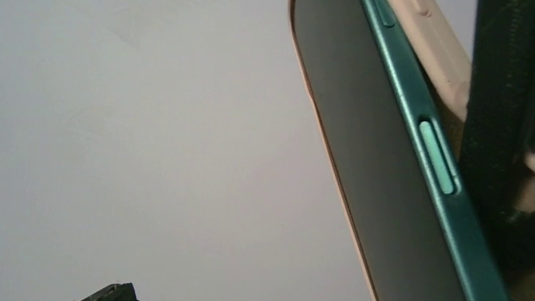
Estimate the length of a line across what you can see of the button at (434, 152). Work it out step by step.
True span ≈ 1.7 cm
Endpoints: (423, 121), (450, 194)
Span in pixels = √((450 - 423)² + (194 - 121)²) = 78 px
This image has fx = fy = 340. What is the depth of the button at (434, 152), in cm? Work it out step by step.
Distance from the camera = focal length × true span / span in pixels = 340 × 1.7 / 78 = 7.4 cm
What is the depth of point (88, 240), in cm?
41.6
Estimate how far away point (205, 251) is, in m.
0.40
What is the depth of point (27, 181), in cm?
42.5
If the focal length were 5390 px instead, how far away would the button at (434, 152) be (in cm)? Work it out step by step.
Distance from the camera = focal length × true span / span in pixels = 5390 × 1.7 / 78 = 117.5 cm
